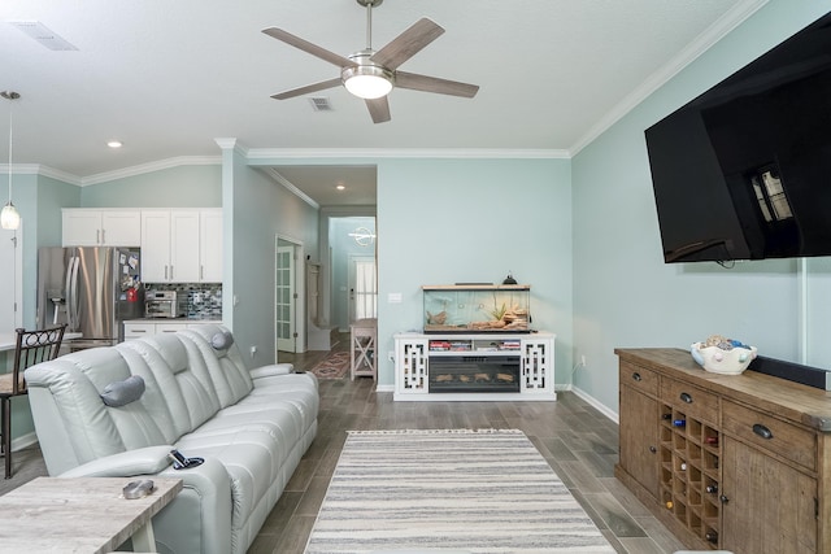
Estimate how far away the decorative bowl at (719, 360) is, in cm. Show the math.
Edges: (690, 352), (755, 357)
Real size ≈ 31.9 cm
Size in the image = sqrt((755 - 690)^2 + (357 - 352)^2) = 65 px
Focal length ≈ 420 px
Distance from the camera = focal length * real size / size in the image = 420 * 31.9 / 65 = 206.1 cm
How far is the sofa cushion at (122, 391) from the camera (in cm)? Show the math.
Edges: (102, 401), (145, 383)
Real size ≈ 22.6 cm
Size in the image = sqrt((145 - 102)^2 + (401 - 383)^2) = 47 px
Distance from the camera = focal length * real size / size in the image = 420 * 22.6 / 47 = 202.0 cm
